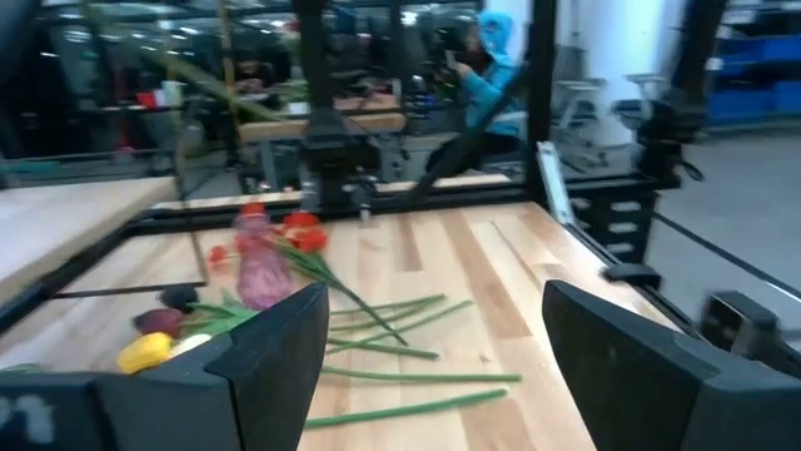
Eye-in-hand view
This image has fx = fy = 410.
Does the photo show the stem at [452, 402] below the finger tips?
Yes.
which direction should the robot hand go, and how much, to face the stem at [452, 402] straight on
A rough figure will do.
Right 3 centimetres, down 19 centimetres.
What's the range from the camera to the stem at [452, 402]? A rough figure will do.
33 centimetres.
